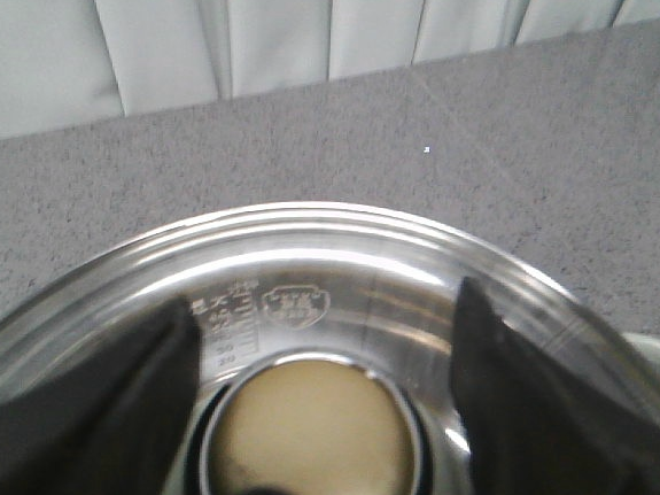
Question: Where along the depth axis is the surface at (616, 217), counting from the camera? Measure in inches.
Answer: The estimated depth of the surface at (616, 217) from the camera is 16.7 in.

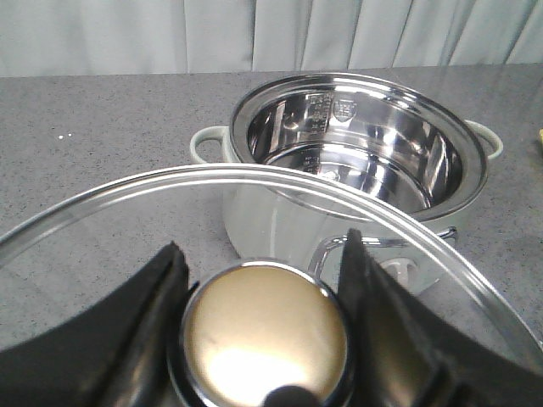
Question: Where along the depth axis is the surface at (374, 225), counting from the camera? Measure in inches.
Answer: The estimated depth of the surface at (374, 225) from the camera is 7.9 in.

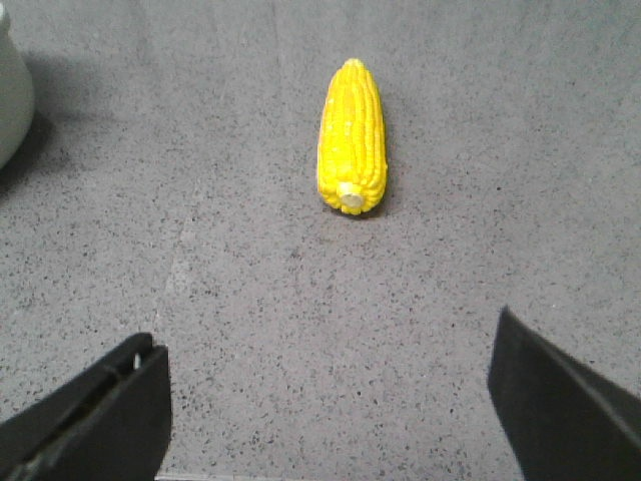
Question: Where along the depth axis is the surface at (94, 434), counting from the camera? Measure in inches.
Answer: The estimated depth of the surface at (94, 434) from the camera is 3.3 in.

